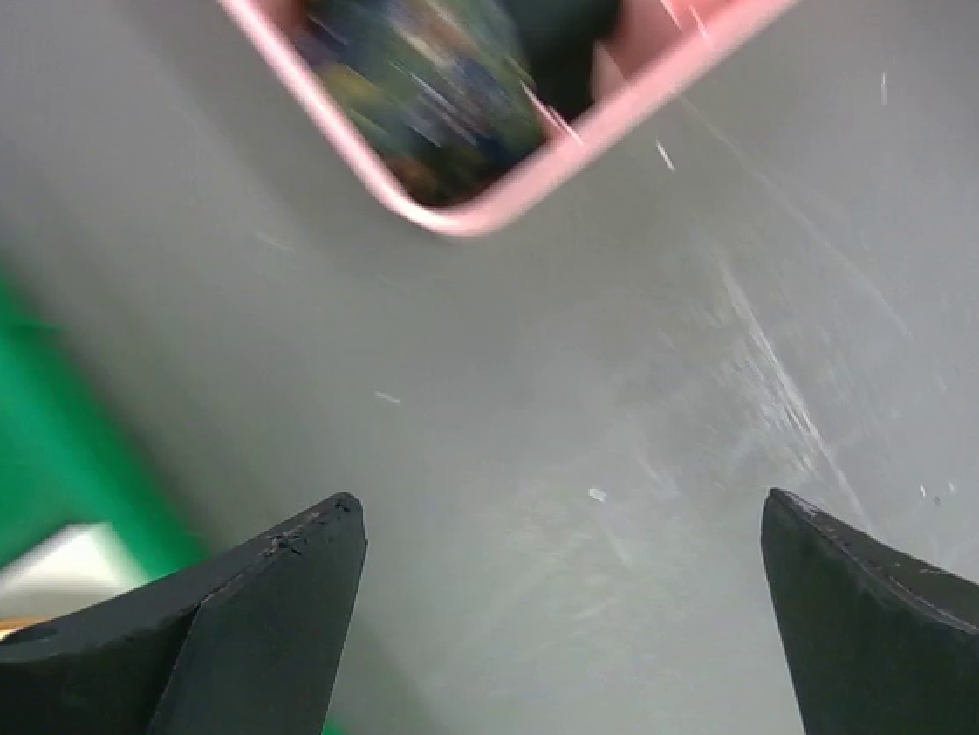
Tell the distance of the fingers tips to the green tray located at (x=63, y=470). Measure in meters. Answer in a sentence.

The green tray located at (x=63, y=470) is located 0.198 m from the end effector's fingertips.

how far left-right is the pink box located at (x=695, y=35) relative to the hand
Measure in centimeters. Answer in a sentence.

Laterally, the pink box located at (x=695, y=35) lies away from the gripper tips by 4.5 cm to the right.

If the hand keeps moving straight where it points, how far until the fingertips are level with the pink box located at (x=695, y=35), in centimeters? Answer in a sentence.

The pink box located at (x=695, y=35) lies ahead of the gripper tips, along the gripper axis, by 16.6 cm.

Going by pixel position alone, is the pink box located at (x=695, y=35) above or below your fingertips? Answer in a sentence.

In the image, the pink box located at (x=695, y=35) is above the fingertips.

